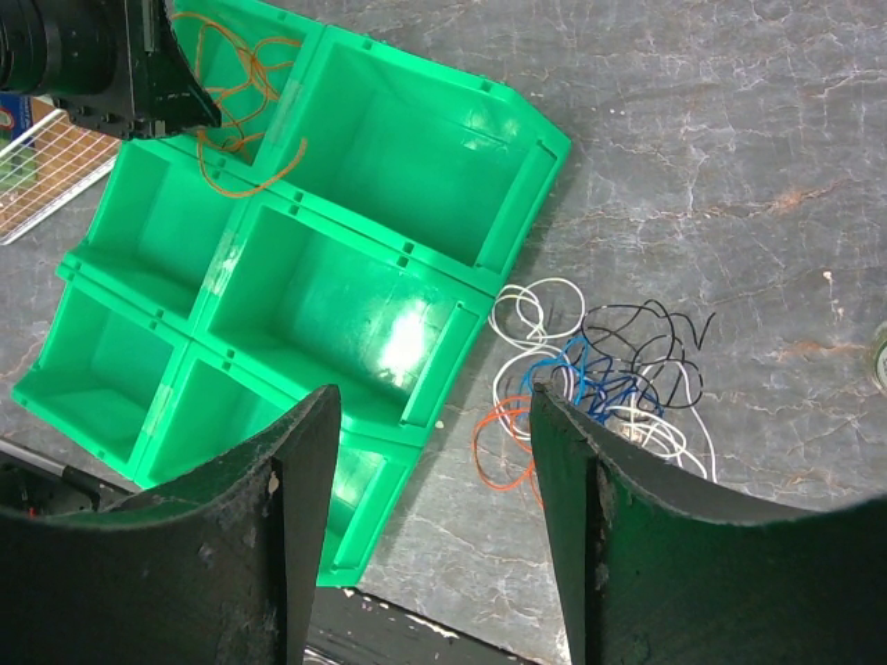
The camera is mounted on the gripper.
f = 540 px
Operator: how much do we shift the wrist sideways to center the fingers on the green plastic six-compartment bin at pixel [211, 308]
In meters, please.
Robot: Left by 0.160 m
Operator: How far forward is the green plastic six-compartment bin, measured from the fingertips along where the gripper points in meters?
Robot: 0.181 m
